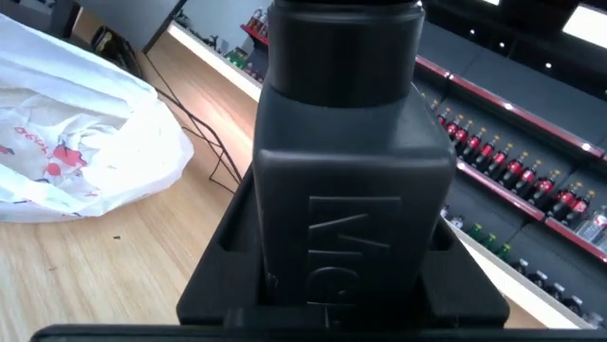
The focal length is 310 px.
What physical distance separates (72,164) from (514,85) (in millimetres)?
2168

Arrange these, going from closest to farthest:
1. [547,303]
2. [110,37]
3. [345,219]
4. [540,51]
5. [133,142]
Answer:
[345,219] < [547,303] < [133,142] < [110,37] < [540,51]

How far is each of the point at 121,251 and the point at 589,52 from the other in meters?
2.419

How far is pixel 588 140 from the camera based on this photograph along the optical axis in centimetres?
160.7

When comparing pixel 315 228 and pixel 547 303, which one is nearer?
pixel 315 228

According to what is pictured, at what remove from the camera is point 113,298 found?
24.7 centimetres

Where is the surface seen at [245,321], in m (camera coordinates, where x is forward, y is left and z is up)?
(0.060, 0.011, -0.029)

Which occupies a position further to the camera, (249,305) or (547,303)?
(547,303)

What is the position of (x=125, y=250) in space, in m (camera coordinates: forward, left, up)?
(0.296, 0.170, -0.074)

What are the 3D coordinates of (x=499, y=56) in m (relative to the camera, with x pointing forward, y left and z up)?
(1.906, -1.214, 0.718)

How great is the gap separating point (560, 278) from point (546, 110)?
895 mm

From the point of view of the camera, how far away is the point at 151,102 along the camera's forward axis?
428mm

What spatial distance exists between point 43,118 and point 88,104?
0.063 metres

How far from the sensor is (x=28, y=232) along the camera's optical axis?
254mm

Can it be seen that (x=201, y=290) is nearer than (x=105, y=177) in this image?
Yes

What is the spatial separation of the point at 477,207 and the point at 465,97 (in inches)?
25.57

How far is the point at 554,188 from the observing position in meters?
1.589

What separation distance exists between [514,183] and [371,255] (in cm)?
193.4

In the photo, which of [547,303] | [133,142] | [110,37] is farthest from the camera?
[110,37]

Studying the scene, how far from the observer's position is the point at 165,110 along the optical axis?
430 mm

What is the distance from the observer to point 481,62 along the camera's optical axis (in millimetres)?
1928

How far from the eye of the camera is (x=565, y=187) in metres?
1.577

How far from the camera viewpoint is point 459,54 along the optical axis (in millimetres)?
1987
